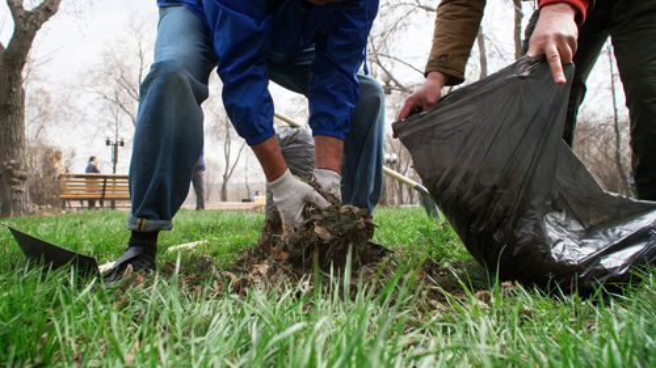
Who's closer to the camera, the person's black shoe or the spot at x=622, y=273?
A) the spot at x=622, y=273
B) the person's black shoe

A)

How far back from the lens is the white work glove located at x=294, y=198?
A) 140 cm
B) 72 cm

A)

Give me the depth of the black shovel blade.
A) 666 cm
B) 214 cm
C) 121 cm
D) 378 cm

C)

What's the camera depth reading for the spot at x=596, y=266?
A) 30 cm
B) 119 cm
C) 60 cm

B)

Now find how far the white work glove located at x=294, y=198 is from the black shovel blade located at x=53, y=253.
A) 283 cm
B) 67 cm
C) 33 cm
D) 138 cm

B)

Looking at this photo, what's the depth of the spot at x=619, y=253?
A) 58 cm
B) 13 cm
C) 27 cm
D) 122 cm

D)

